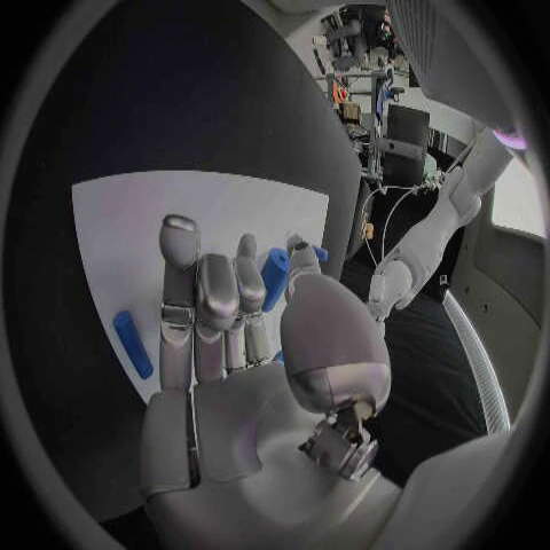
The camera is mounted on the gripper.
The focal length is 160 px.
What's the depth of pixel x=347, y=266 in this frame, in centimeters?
roughly 244.9 cm
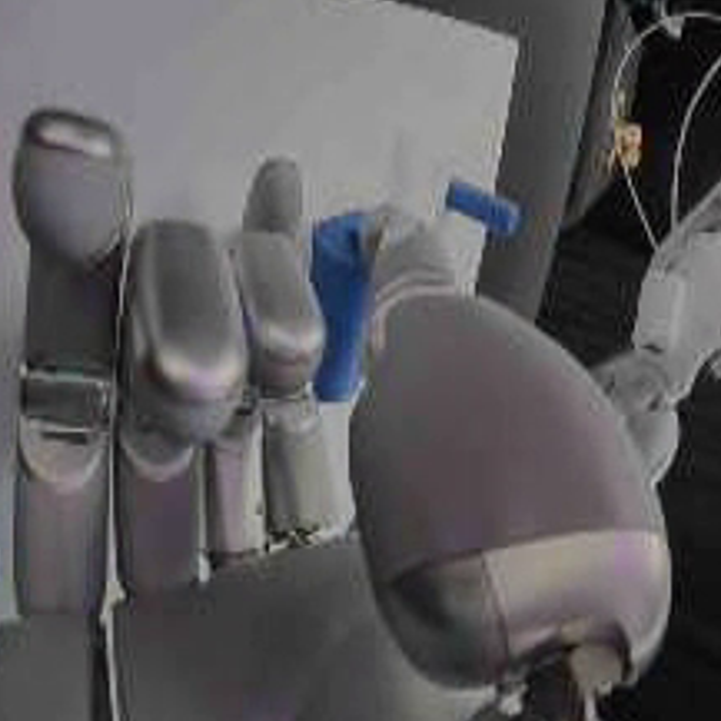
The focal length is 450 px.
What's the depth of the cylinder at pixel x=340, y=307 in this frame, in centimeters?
roughly 16.7 cm
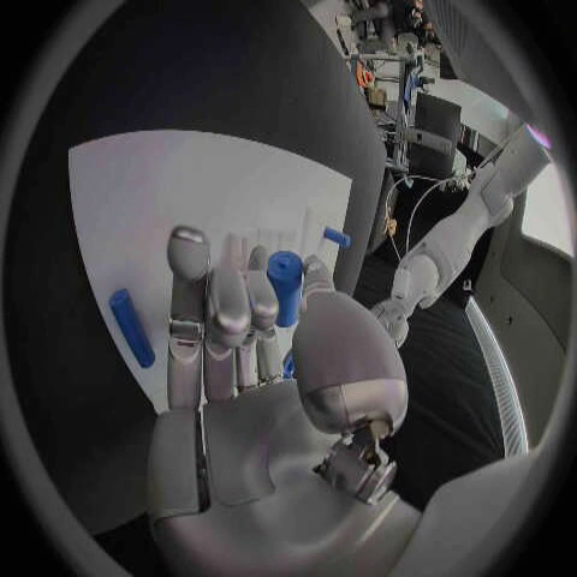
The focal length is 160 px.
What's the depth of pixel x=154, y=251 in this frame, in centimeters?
roughly 9.1 cm
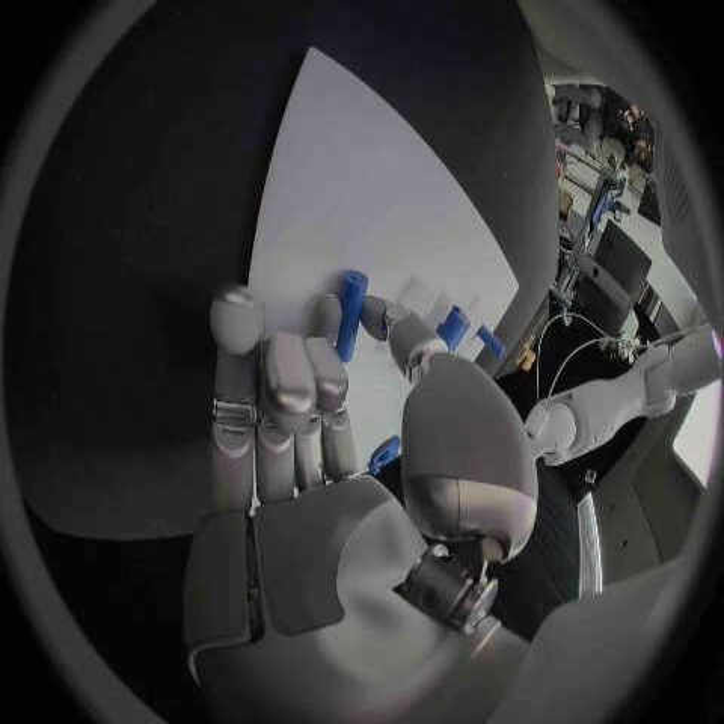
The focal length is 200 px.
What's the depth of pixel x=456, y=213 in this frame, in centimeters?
roughly 12.9 cm
